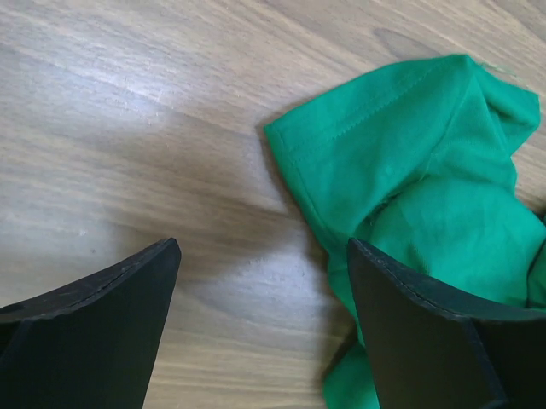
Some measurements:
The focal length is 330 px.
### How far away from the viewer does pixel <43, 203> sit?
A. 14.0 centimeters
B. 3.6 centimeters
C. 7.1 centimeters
A. 14.0 centimeters

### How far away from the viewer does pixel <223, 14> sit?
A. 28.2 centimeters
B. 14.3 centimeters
B. 14.3 centimeters

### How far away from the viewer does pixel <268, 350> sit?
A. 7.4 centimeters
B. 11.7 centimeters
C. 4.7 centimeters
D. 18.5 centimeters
D. 18.5 centimeters

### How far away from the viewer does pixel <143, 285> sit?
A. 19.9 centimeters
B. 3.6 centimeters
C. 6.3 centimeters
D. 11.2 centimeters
D. 11.2 centimeters

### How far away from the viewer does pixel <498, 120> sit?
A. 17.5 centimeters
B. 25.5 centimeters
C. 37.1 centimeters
A. 17.5 centimeters

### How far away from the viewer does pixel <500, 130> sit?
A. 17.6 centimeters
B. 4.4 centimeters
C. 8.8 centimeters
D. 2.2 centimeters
A. 17.6 centimeters

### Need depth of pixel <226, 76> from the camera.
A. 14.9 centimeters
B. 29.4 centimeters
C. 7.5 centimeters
A. 14.9 centimeters

